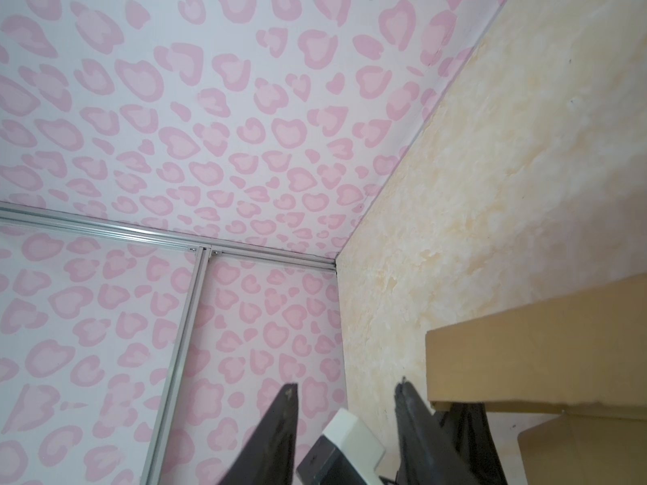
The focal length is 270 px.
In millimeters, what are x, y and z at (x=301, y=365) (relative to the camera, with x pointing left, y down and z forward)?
(59, 316, 756)

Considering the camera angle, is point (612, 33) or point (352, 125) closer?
point (612, 33)

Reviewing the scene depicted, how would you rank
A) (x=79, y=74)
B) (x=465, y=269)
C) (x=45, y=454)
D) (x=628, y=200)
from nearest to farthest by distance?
(x=628, y=200)
(x=465, y=269)
(x=79, y=74)
(x=45, y=454)

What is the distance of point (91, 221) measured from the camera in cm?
74.7

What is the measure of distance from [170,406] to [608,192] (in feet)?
2.555

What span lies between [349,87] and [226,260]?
1.887 ft

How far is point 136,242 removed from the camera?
77.9cm

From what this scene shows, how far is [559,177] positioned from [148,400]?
812mm

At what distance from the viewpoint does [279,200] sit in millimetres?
724

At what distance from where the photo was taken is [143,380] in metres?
0.631

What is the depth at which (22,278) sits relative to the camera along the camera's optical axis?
2.150 ft

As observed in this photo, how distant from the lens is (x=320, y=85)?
0.506m

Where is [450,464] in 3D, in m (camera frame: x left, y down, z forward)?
(-0.029, 0.046, 0.059)

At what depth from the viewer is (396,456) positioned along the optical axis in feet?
1.487

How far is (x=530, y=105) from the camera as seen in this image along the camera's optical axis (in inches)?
12.51

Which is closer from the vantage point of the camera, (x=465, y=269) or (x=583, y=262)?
(x=583, y=262)

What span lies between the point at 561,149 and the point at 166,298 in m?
0.834
